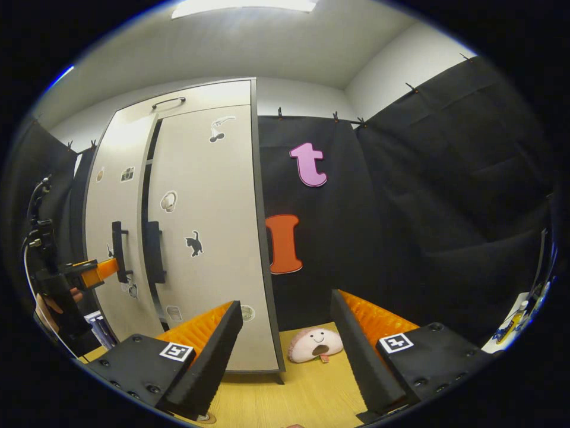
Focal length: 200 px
real distance the spot at (123, 184) to the spot at (180, 286) - 29 centimeters
which farther the spot at (123, 184) or the spot at (416, 190) - The spot at (416, 190)
range to the spot at (157, 166) - 36 centimeters
depth of the spot at (392, 156) - 88 centimeters
